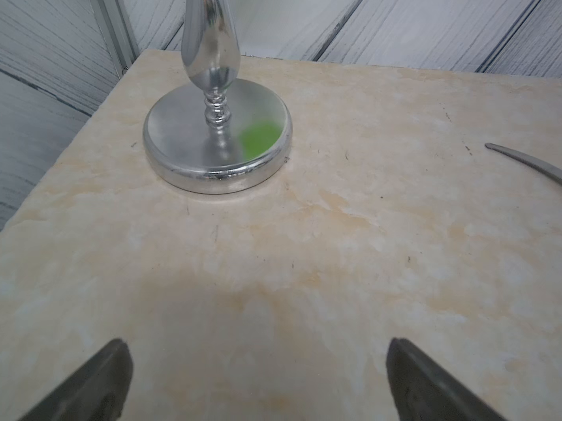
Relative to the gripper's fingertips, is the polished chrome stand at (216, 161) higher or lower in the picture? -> Higher.
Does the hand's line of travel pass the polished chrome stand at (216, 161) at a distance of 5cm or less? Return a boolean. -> True
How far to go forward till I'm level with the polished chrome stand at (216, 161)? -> Roughly 14.0cm.
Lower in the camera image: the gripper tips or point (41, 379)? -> Point (41, 379).
